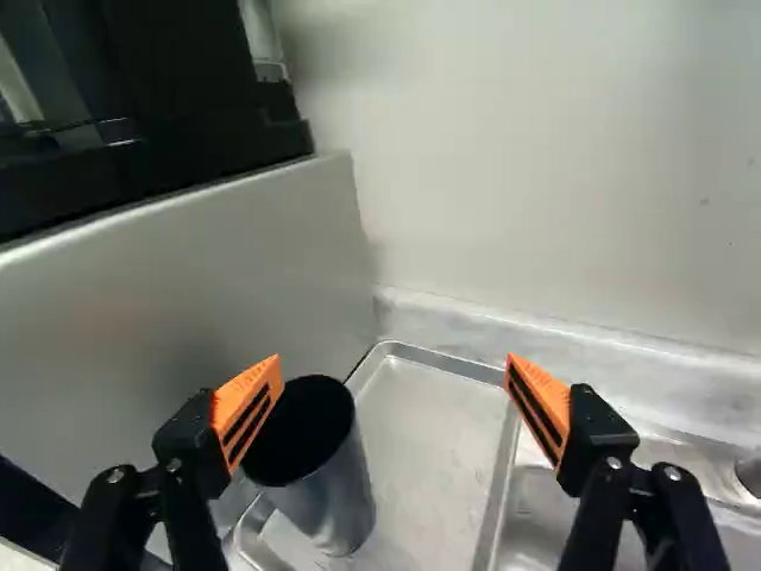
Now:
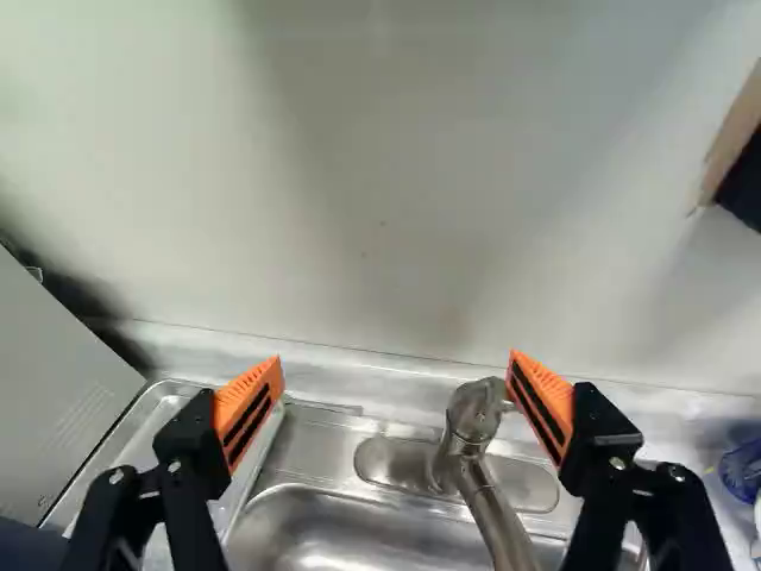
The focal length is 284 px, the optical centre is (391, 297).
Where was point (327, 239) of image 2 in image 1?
[667, 183]
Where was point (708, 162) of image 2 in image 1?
out of view
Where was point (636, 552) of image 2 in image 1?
out of view
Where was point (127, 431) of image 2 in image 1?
[364, 377]
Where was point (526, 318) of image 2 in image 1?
out of view
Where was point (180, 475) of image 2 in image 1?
on the gripper
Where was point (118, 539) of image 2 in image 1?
on the gripper
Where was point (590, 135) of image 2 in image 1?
out of view
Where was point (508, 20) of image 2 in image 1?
out of view
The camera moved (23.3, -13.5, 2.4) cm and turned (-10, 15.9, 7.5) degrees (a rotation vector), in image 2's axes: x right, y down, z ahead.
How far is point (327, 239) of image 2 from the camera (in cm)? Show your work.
Match in image 1: (667, 183)
Lens distortion: too large to triangulate
Depth ≈ 28.3 cm
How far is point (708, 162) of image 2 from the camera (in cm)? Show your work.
Match in image 1: out of view, so can't triangulate
Depth ≈ 18.5 cm
